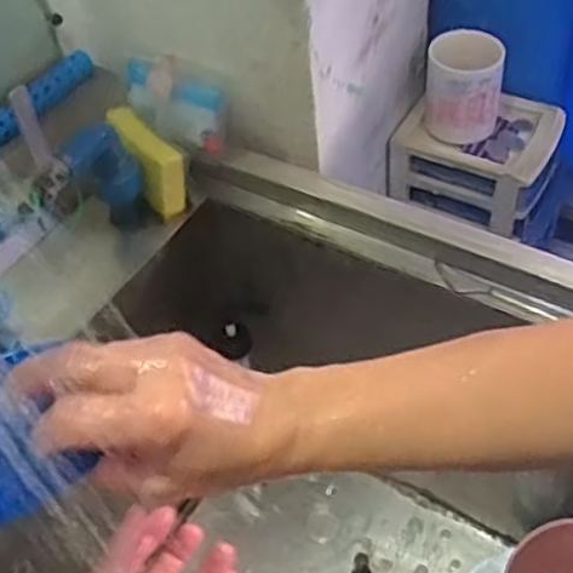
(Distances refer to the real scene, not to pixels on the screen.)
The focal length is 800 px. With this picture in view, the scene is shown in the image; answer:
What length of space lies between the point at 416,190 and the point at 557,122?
17.6 centimetres

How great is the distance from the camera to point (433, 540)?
0.912 metres

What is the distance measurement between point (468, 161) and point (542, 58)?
175 mm

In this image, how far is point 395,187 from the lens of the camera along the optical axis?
929 mm

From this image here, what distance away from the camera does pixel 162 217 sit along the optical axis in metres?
0.733

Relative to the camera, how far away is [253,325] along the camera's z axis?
31.82 inches

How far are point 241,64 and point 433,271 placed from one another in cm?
24.6

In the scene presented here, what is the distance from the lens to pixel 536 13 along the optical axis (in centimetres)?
87.7

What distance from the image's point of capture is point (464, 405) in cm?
39.7

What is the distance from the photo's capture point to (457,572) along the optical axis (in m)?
0.883

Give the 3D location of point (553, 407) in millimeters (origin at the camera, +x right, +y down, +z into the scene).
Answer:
(131, 59, 390)

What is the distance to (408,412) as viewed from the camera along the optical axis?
39.7cm

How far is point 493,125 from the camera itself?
865mm

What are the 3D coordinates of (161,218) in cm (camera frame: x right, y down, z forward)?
(-11.3, -6.4, 73.7)

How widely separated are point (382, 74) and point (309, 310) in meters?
0.255

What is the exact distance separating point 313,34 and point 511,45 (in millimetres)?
353

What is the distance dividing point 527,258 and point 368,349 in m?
0.222

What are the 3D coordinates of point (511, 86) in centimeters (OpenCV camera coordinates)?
(27.2, -24.2, 93.9)
